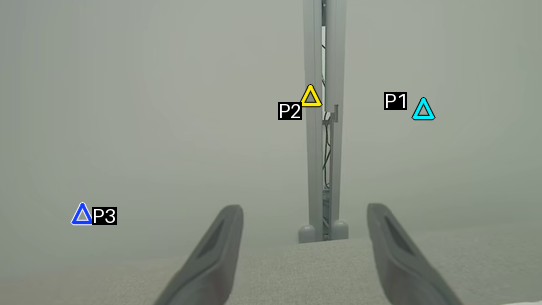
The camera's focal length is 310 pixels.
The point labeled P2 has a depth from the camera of 60.9 cm.
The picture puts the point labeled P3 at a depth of 66.2 cm.
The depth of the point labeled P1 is 61.9 cm.
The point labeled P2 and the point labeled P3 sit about 51.6 cm from each other.
